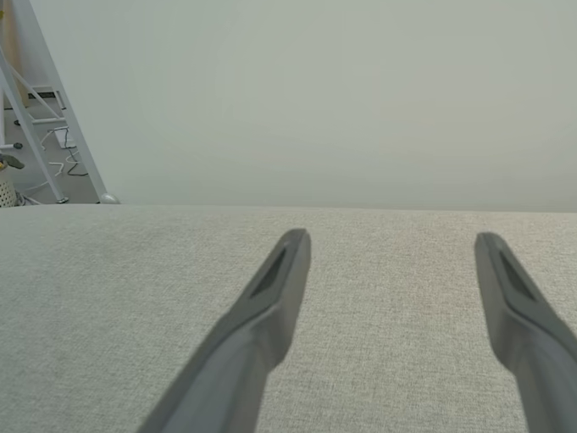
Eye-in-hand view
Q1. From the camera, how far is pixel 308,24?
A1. 0.603 m.

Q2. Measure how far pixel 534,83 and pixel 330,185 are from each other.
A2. 0.363 m.

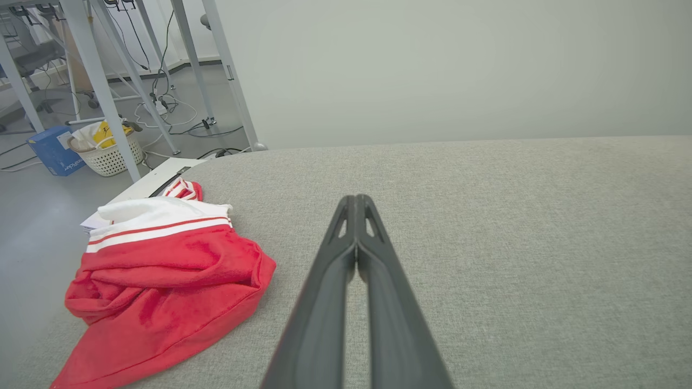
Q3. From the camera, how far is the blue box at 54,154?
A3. 1.160 m.

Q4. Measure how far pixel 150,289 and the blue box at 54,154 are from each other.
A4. 1.530 m.

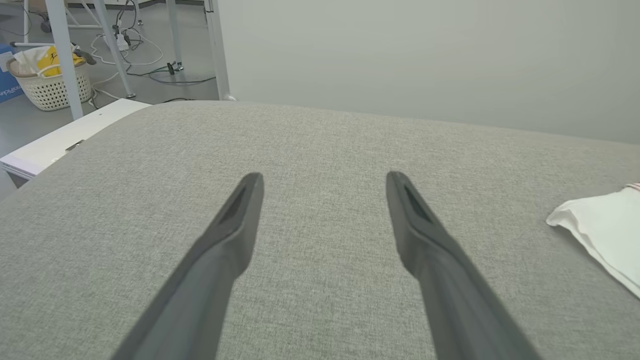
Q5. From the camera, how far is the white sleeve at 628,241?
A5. 0.237 m.

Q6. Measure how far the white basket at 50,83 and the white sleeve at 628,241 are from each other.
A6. 1.548 m.

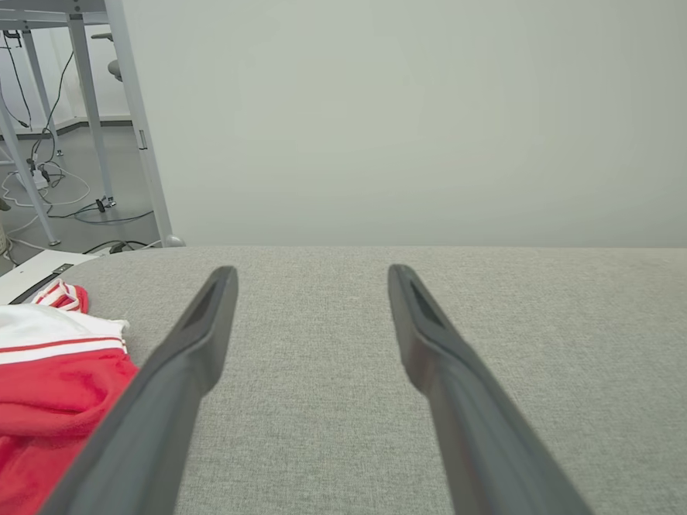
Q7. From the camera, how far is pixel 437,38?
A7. 0.558 m.

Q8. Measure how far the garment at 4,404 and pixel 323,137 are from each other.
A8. 0.548 m.

